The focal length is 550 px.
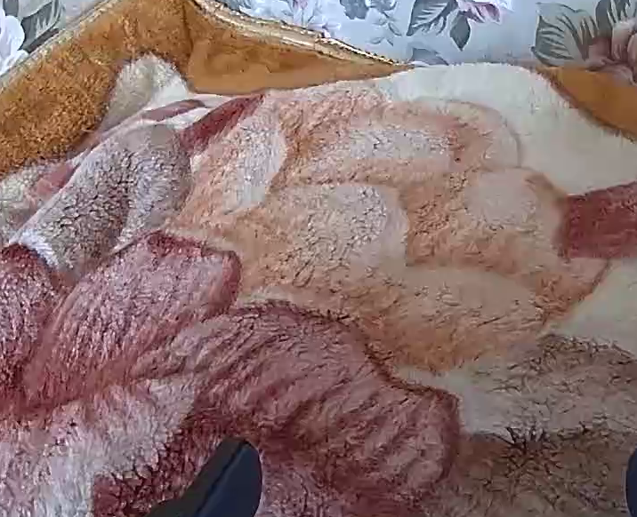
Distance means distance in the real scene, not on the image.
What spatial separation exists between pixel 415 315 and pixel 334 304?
25 mm

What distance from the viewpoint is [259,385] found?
5.67 inches

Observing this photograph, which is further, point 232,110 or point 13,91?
point 13,91

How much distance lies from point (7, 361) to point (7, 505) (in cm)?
6.9

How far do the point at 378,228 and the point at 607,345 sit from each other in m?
0.09

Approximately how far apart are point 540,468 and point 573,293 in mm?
59

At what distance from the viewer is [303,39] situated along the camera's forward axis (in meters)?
0.33

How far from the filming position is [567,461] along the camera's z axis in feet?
0.38

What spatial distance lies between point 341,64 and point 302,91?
0.264ft

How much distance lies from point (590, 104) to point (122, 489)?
0.767ft

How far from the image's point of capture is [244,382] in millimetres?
145

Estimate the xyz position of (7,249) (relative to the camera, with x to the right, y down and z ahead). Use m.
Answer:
(-0.134, -0.007, 0.207)

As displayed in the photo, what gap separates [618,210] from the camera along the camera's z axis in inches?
6.91

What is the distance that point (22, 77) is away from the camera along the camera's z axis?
290mm

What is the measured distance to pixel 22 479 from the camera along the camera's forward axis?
13.1cm

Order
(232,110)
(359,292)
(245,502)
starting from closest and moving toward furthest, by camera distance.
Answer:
(245,502) < (359,292) < (232,110)

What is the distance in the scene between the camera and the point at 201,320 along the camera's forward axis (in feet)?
0.54

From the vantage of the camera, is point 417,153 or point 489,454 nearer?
point 489,454

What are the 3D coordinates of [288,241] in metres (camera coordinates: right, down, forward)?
(-0.010, -0.006, 0.189)

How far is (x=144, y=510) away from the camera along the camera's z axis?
12.4cm

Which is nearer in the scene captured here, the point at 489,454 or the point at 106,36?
the point at 489,454

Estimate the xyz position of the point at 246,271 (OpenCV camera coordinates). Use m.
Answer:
(-0.024, 0.004, 0.181)

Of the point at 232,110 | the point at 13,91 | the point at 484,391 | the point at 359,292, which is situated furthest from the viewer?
the point at 13,91
